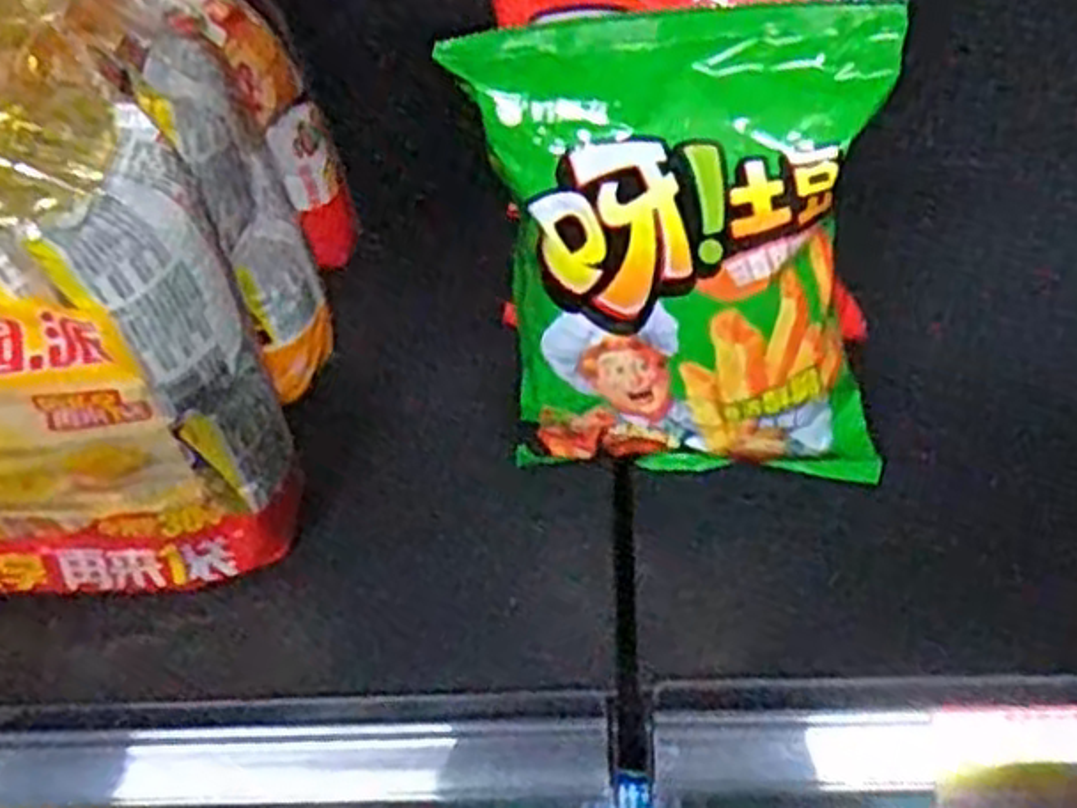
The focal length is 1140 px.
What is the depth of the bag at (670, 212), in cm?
42.0
